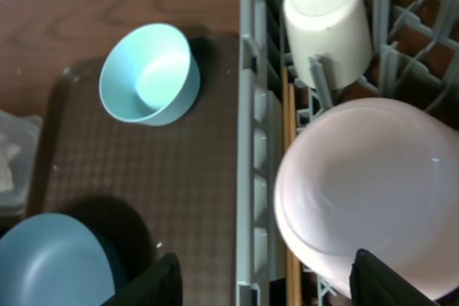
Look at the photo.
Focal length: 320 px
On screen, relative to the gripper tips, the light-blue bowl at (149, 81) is higher.
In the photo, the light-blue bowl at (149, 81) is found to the left of the gripper.
